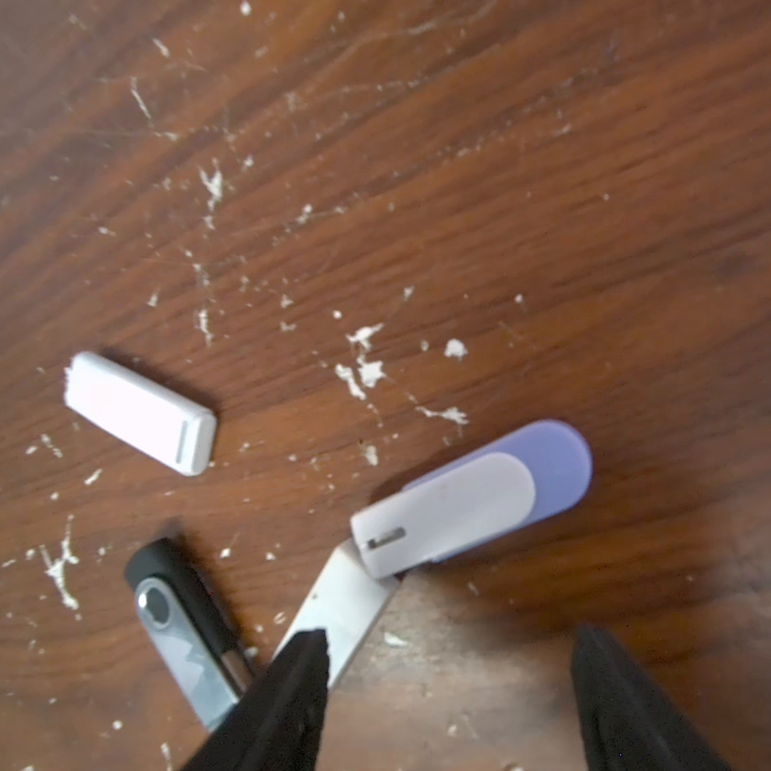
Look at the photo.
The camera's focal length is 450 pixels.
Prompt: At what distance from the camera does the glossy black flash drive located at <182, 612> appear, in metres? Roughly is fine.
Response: The camera is separated from the glossy black flash drive located at <182, 612> by 0.14 m.

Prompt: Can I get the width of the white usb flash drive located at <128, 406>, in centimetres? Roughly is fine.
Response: Measured across, the white usb flash drive located at <128, 406> comes to 2 cm.

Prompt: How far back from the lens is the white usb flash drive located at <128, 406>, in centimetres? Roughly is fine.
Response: Looking through the camera, the white usb flash drive located at <128, 406> is about 15 cm away.

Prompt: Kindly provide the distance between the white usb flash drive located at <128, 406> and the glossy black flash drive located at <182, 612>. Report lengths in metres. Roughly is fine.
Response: Going straight from the white usb flash drive located at <128, 406> to the glossy black flash drive located at <182, 612> covers 0.06 m.

